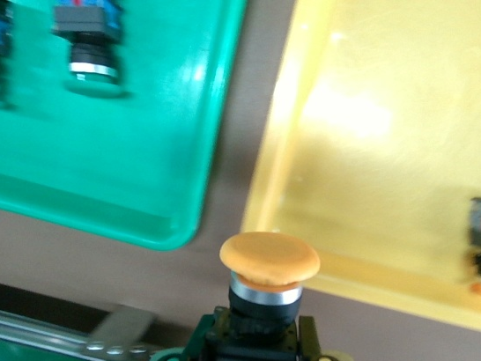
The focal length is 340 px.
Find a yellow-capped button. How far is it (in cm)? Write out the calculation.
Location: (269, 259)
Edges: (221, 259), (319, 259)
Size in the image = 319 − 221 = 98 px
Physical size ≈ 4.0 cm
Depth = focal length × physical size / size in the image = 340 × 4.0 / 98 = 13.9 cm
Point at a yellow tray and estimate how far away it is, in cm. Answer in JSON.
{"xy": [416, 107], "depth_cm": 25.9}
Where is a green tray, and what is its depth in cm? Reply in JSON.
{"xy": [113, 167], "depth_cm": 27.7}
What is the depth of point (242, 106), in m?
0.263
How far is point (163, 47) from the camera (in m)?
0.254
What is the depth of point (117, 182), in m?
0.280
